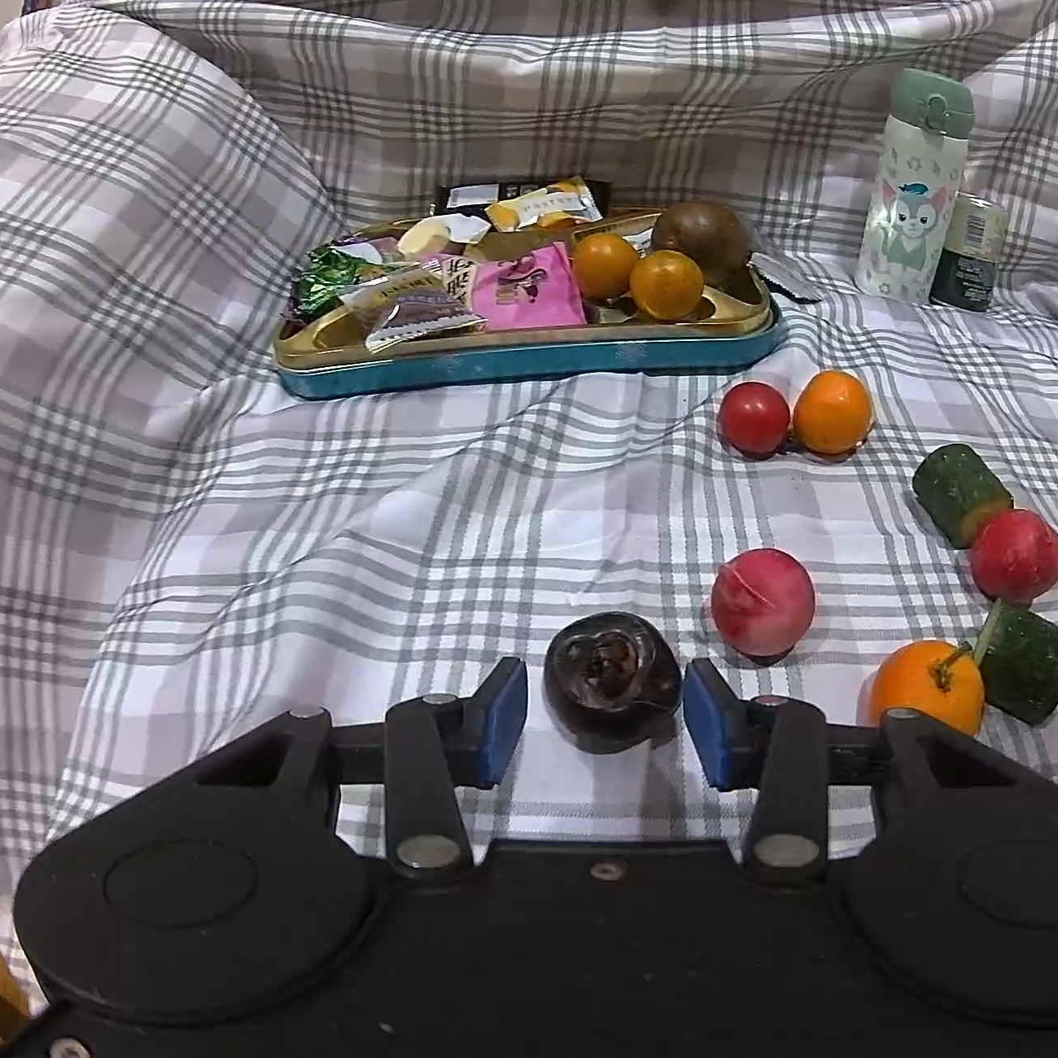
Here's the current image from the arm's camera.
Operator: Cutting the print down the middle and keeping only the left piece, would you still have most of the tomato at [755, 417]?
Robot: No.
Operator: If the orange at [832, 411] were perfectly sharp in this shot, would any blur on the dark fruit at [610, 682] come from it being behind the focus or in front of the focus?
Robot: In front of the focus.
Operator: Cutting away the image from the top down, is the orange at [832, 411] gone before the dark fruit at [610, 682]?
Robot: Yes.
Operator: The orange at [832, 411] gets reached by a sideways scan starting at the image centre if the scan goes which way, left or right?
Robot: Right.
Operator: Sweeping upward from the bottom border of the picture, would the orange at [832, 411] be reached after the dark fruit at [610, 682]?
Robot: Yes.
